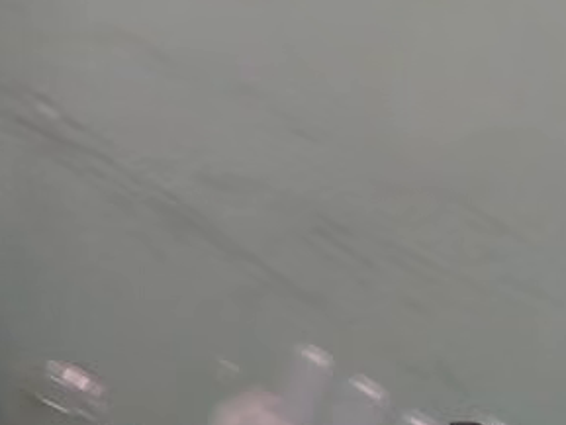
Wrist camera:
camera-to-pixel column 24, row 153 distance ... 86.1 centimetres
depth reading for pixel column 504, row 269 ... 66.8 centimetres
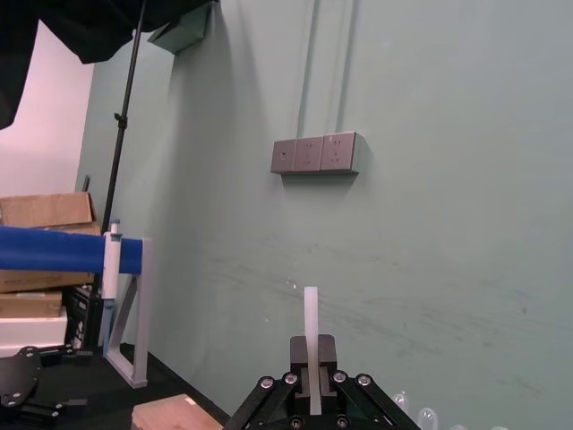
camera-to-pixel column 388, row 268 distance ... 73.4 centimetres
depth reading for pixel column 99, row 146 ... 221.0 centimetres
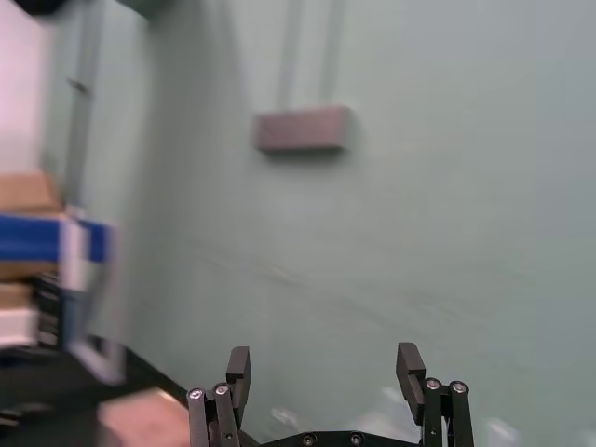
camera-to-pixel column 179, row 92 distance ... 122.5 centimetres
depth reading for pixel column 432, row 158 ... 66.6 centimetres
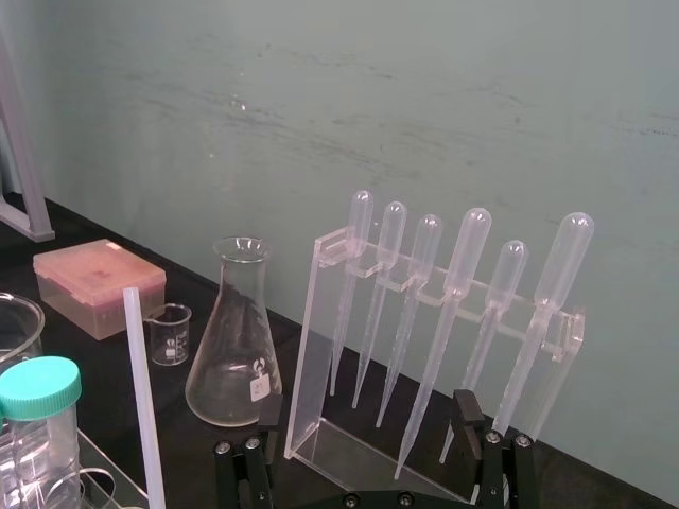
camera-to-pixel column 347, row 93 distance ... 68.3 centimetres
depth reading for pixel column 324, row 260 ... 26.2 centimetres
